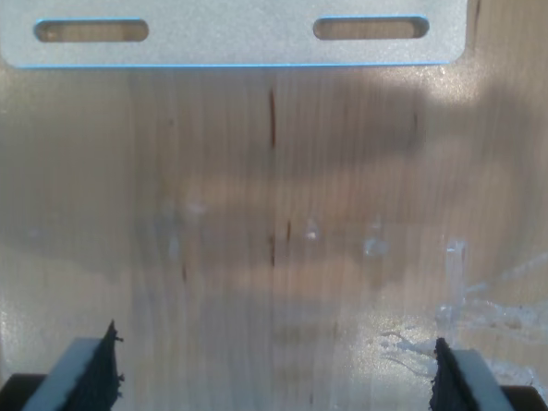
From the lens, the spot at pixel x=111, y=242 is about 163 mm away.
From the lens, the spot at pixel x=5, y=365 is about 171 mm away.
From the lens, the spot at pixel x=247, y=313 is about 166 mm away.
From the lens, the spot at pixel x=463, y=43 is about 146 mm away.
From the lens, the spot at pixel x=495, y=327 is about 165 mm away.
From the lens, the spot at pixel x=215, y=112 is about 154 mm away.
